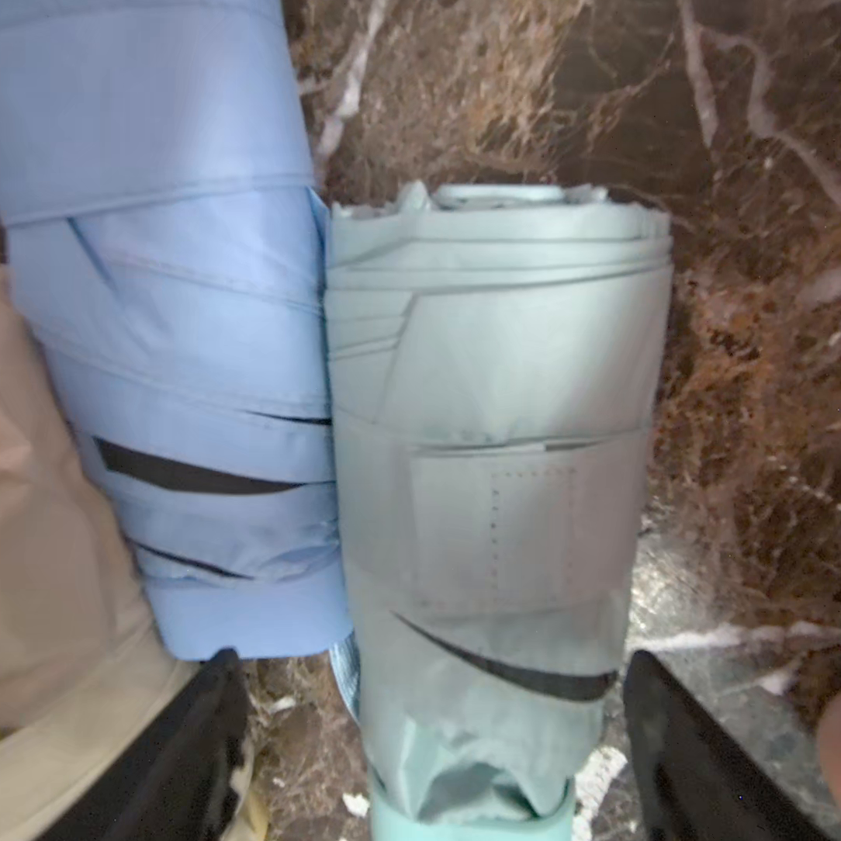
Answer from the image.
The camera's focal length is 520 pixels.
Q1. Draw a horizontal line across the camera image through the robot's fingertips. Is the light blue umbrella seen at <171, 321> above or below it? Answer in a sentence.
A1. In the camera image, the light blue umbrella seen at <171, 321> is above the robot's fingertips.

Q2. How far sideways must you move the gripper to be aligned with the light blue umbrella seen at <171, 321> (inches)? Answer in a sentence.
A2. The horizontal offset in the image from the tool tip to the light blue umbrella seen at <171, 321> is 1.9 in left.

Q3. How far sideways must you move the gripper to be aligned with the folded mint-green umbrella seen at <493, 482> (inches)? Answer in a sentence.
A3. The horizontal offset in the image from the tool tip to the folded mint-green umbrella seen at <493, 482> is 0.4 in right.

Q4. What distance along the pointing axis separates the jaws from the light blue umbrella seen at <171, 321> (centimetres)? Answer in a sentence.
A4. Along the gripper's pointing direction, the light blue umbrella seen at <171, 321> lies ahead of the fingertips by 2.9 cm.

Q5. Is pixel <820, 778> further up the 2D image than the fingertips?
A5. No.

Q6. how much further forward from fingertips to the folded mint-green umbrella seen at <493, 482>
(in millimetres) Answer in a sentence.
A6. Along the gripper's pointing direction, the folded mint-green umbrella seen at <493, 482> lies ahead of the fingertips by 14 mm.

